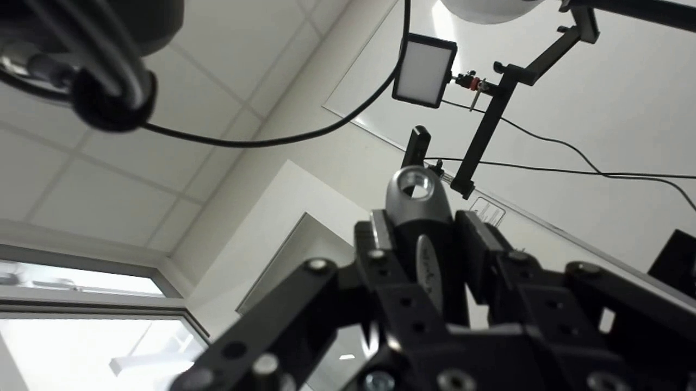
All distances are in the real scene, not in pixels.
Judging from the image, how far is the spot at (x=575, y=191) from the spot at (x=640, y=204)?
21.2 centimeters

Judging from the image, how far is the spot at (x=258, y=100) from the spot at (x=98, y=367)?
150.2 centimeters

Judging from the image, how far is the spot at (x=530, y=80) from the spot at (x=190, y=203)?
208.1 centimeters

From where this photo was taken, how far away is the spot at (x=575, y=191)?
153.1 centimeters

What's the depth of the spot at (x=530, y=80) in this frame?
68.7 centimeters

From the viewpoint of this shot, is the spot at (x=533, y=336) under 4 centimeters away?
No

